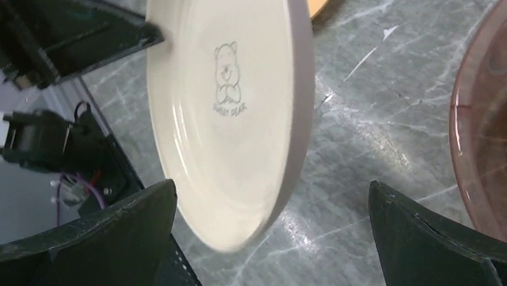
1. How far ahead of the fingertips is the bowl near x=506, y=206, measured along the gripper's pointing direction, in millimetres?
~95 millimetres
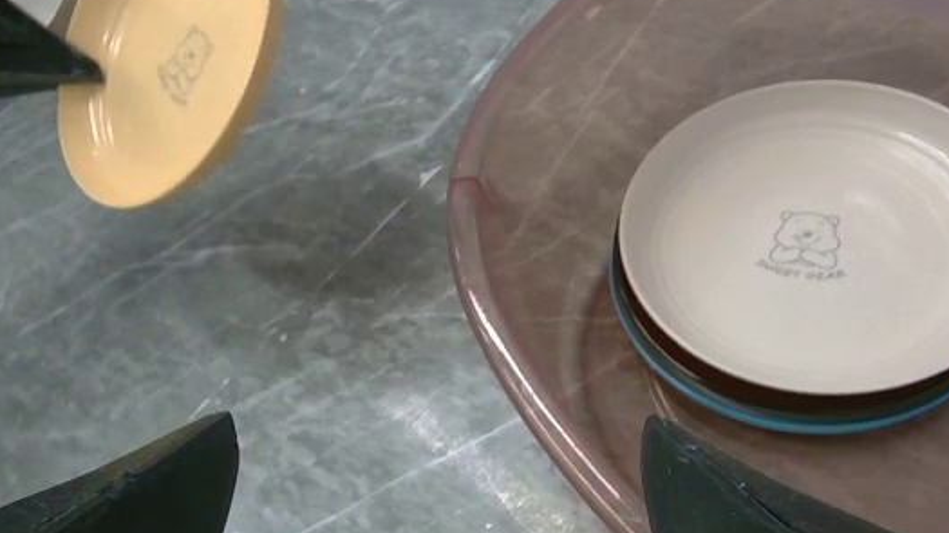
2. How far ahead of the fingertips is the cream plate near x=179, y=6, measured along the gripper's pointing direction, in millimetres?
~364 millimetres
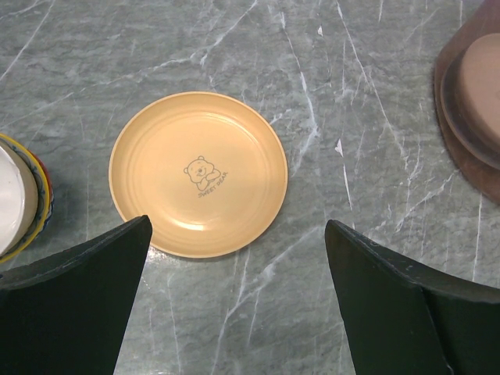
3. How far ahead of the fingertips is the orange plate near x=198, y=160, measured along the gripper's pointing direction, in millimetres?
~182 millimetres
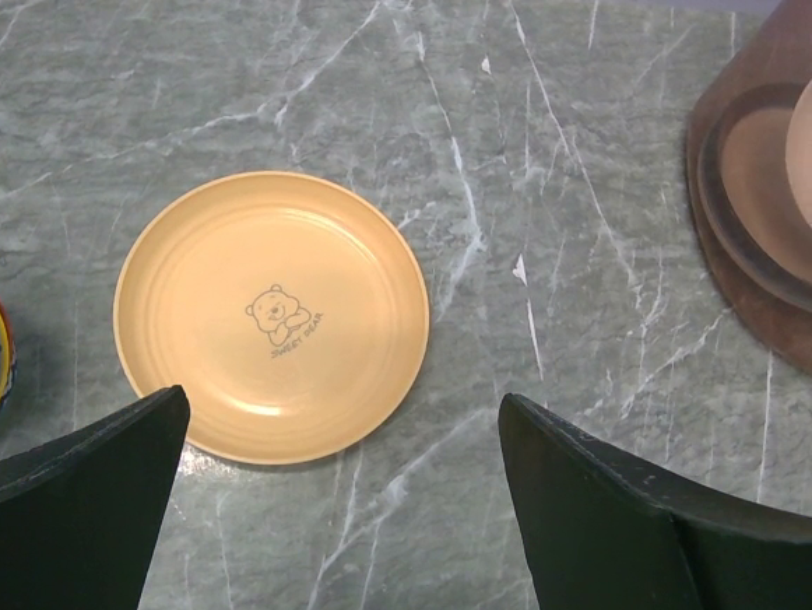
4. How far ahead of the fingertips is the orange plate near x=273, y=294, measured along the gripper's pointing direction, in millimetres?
~182 millimetres
